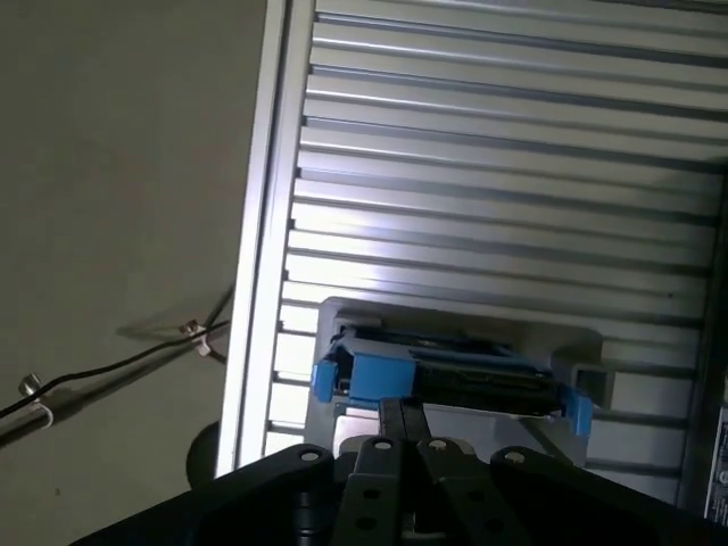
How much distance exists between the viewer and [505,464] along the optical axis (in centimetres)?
11.1

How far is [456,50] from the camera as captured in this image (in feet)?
1.148

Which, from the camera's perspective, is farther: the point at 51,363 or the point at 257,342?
the point at 51,363

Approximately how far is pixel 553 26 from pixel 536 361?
10.29 inches

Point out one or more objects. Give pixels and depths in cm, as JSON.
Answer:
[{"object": "disk", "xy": [455, 374], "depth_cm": 19.7}]

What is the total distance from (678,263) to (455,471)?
339 mm

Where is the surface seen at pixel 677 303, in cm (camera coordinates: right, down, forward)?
(24.8, 1.9, 35.2)

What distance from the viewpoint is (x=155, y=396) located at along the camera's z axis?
1.172 m

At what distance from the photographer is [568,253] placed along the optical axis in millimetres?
351

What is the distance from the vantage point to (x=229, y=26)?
1172 mm

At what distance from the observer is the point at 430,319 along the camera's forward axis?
351 millimetres

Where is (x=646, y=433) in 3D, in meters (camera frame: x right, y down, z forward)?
(0.223, 0.122, 0.352)

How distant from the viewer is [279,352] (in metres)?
0.356

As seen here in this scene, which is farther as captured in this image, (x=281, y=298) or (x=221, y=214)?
(x=221, y=214)

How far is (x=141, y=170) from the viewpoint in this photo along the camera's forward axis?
118.3cm

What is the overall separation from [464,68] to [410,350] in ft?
0.797

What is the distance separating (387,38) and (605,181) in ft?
0.671

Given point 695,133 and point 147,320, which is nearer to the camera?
point 695,133
